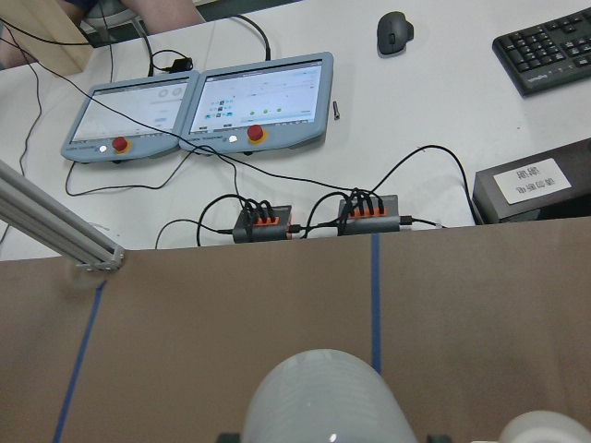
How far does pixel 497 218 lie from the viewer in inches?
22.05

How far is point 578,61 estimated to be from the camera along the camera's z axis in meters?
0.706

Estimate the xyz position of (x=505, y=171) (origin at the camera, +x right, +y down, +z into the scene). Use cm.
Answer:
(28.7, -6.7, 58.6)

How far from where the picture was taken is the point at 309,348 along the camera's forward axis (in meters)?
0.504

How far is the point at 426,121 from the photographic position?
0.751 meters

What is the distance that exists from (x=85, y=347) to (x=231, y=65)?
67.8cm

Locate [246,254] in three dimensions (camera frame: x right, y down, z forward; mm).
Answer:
(-70, 47, 591)

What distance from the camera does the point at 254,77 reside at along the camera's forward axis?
2.907 ft

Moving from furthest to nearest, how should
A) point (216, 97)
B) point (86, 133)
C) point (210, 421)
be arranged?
point (86, 133), point (216, 97), point (210, 421)

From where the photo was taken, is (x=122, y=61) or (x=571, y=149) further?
(x=122, y=61)

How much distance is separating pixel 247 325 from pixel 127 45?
0.937 meters

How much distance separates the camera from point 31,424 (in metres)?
0.552

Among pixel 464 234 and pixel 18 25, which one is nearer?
pixel 464 234

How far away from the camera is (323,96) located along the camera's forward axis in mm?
805

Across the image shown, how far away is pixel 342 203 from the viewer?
0.676 metres

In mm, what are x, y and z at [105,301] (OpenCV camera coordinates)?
(-276, 117, 616)

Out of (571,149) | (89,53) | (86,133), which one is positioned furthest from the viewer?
(89,53)

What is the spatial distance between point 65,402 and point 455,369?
1.601 ft

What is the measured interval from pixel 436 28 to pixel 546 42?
20.9 centimetres

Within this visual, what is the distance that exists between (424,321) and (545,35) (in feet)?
1.951

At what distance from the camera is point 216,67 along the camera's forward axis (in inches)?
39.05

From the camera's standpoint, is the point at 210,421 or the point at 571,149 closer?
the point at 210,421

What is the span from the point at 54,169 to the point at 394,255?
2.689 feet
